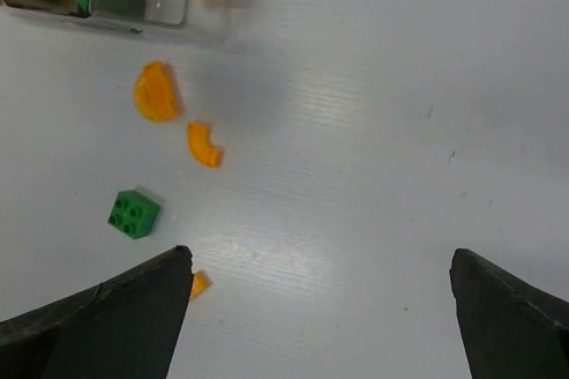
If I'm looking through this camera, how far away is the green lego at [133, 216]? Reply in plain English. Answer: Along the camera's viewing axis, the green lego at [133, 216] is 0.387 m out.
The green lego at [133, 216] — how wide is it in reality? Reply in plain English. Answer: The breadth of the green lego at [133, 216] is about 0.035 m.
